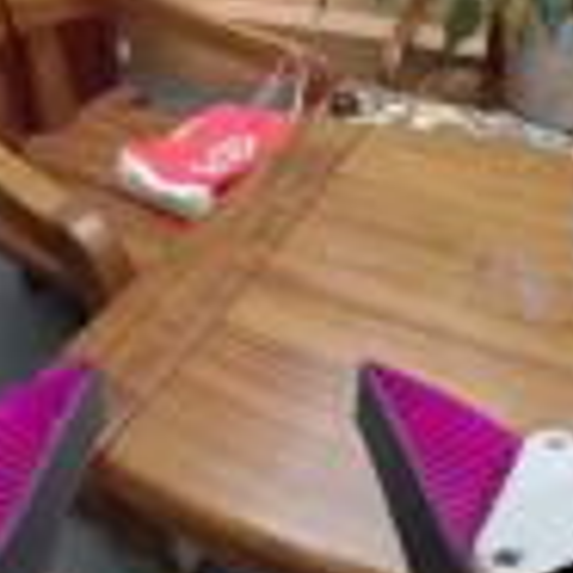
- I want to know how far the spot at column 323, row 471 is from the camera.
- 340 millimeters
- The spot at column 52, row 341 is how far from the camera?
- 1150 millimeters
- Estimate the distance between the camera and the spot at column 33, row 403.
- 122 millimeters
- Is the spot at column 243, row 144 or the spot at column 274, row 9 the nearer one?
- the spot at column 243, row 144
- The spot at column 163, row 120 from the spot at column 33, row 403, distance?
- 1057 millimeters
